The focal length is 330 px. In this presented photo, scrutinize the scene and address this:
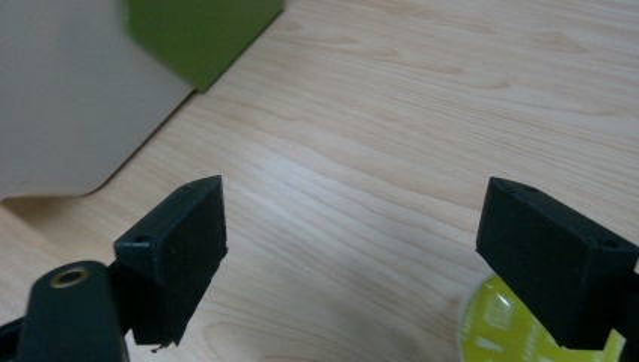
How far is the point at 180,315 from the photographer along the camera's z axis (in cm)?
6.8

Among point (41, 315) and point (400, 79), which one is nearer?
point (41, 315)

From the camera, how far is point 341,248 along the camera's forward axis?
0.556 ft

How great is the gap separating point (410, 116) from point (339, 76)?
0.061 m

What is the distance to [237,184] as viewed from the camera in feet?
0.630

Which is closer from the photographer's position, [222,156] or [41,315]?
[41,315]

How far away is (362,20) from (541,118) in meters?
0.157

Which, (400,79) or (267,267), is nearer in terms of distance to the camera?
(267,267)

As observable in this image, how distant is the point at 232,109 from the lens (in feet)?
0.738

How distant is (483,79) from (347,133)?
109 millimetres

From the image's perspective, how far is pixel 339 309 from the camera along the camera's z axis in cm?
15.4

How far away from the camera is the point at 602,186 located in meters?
0.183

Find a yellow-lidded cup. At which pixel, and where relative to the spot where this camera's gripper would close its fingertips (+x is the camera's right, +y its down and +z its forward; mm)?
[498, 332], offset (67, 58, 26)

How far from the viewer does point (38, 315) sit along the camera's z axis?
5.0cm

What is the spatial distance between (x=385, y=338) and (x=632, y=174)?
172mm

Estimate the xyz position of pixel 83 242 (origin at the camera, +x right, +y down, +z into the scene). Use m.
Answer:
(-0.127, 0.033, 0.176)

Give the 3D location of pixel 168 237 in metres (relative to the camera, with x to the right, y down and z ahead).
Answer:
(-0.029, 0.011, 0.064)

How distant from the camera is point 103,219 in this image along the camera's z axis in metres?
0.183
